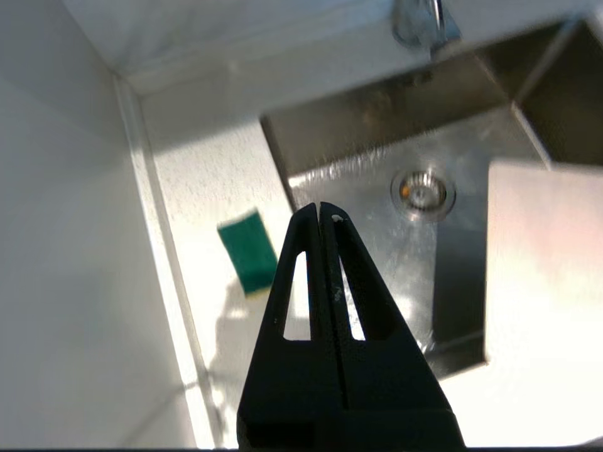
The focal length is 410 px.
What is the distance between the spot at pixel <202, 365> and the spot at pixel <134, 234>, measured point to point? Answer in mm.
About 165mm

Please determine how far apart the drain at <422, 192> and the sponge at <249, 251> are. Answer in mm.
About 400mm

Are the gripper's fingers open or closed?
Closed

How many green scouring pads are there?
Just one

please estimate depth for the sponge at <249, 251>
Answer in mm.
About 482mm

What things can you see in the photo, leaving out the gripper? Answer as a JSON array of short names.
["sink", "drain", "faucet", "sponge", "countertop", "wall", "pale flat board"]

